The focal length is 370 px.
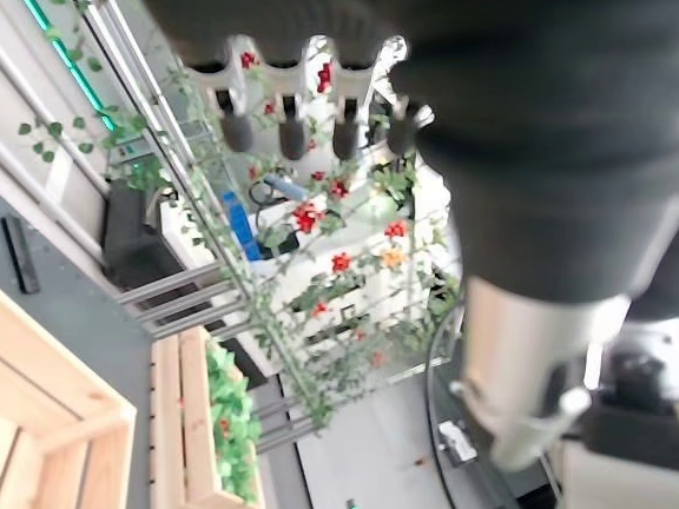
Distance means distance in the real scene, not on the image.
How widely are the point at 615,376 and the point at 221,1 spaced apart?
0.773 feet

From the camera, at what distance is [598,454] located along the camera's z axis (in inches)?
7.38

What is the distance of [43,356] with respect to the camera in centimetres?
44.4

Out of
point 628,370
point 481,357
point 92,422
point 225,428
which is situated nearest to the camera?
point 481,357

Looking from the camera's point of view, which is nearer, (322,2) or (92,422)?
(322,2)

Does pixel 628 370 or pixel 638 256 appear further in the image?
pixel 628 370

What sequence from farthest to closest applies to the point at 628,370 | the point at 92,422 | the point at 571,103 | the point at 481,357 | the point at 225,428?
1. the point at 225,428
2. the point at 92,422
3. the point at 628,370
4. the point at 481,357
5. the point at 571,103

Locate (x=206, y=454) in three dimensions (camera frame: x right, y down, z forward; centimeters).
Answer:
(-27.7, 41.7, 75.2)

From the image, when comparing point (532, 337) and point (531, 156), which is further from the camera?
point (532, 337)

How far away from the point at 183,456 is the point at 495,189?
88.6 cm

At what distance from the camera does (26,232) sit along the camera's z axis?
0.695 metres

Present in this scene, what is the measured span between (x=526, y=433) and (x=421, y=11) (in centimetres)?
11.4

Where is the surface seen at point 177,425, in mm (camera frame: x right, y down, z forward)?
(-361, 382, 804)

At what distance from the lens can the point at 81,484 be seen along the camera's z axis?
459 mm

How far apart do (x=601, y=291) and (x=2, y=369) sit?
592mm

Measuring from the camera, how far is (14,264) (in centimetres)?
62.2

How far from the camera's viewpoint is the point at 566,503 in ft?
0.679

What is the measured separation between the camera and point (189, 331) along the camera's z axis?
1021 mm

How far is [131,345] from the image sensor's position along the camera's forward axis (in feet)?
2.964

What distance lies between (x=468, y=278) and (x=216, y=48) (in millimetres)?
88

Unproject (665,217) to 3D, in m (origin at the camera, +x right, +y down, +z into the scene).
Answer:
(0.058, -0.007, 0.067)

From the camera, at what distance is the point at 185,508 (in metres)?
0.695
